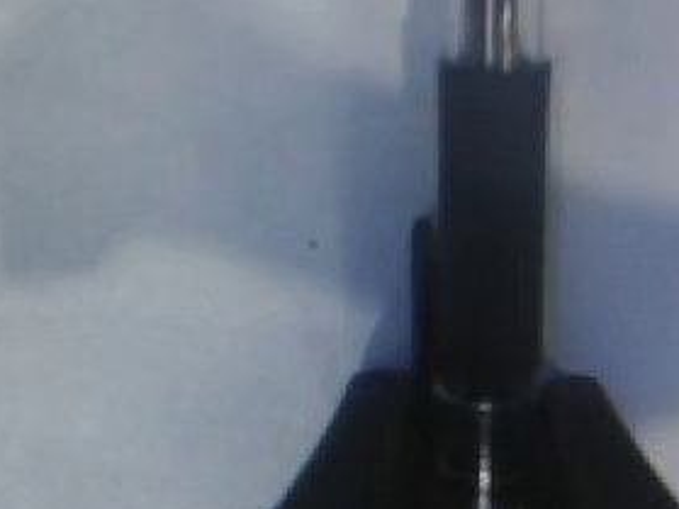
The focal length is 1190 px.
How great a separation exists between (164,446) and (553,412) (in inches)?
1.53

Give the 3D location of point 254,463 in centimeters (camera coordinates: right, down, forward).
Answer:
(-0.8, 2.0, 12.2)

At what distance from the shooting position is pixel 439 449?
4.41 inches

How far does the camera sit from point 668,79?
0.11m

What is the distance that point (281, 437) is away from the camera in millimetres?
121

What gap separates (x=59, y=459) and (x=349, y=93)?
4.6 cm

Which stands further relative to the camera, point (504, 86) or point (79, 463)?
point (79, 463)

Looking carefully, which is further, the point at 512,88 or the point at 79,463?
the point at 79,463

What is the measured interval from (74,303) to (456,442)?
38 millimetres

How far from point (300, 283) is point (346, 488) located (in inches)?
0.96

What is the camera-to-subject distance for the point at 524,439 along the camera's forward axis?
11.1 cm

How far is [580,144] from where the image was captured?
0.11 metres

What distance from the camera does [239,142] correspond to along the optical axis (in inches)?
4.35

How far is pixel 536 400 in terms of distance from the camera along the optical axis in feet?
0.36

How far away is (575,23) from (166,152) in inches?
1.54

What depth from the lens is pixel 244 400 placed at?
12.0cm

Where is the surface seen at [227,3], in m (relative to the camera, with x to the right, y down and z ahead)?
(-0.010, -0.022, 0.106)

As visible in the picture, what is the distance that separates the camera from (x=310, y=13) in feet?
0.35

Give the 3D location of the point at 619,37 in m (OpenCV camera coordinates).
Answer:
(0.025, -0.019, 0.105)
